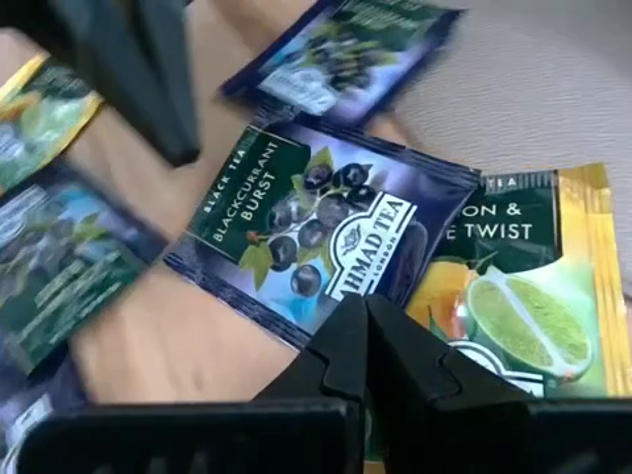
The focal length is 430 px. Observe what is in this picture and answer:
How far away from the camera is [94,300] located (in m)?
0.130

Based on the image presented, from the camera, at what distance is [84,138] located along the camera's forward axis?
180mm

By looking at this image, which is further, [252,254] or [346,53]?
[346,53]

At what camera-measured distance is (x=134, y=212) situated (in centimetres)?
15.1

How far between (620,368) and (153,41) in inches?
5.29

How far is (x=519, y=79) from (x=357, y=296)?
9.6 centimetres

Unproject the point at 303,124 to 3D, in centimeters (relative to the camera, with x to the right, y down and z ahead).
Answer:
(-0.4, -3.9, 14.8)

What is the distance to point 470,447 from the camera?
0.153 feet

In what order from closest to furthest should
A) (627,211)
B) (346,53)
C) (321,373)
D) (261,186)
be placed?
(321,373), (627,211), (261,186), (346,53)

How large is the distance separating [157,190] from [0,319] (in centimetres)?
6.2

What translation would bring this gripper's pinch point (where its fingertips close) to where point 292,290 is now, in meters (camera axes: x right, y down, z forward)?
(-0.020, -0.005, 0.008)

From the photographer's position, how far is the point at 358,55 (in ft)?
0.527

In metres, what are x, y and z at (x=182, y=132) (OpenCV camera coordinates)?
(-0.036, -0.028, 0.117)

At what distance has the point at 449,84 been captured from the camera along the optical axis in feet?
0.481

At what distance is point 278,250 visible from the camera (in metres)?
0.123

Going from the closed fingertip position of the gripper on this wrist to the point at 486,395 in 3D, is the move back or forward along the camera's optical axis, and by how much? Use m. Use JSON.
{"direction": "back", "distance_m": 0.049}

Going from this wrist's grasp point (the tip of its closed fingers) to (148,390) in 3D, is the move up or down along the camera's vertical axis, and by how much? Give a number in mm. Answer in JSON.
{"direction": "down", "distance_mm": 23}

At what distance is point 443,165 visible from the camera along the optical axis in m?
0.121

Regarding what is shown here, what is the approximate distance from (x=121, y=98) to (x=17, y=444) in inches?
3.71

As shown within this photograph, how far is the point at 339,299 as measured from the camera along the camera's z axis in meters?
0.110

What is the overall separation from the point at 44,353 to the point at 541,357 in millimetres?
130

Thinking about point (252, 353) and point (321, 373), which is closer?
point (321, 373)

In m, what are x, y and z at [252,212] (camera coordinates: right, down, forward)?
(-0.020, -0.008, 0.135)

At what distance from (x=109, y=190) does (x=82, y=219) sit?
0.053ft

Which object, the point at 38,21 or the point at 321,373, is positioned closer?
the point at 321,373

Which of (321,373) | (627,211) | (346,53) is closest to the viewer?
(321,373)

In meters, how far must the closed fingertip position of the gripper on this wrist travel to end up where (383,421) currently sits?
0.030
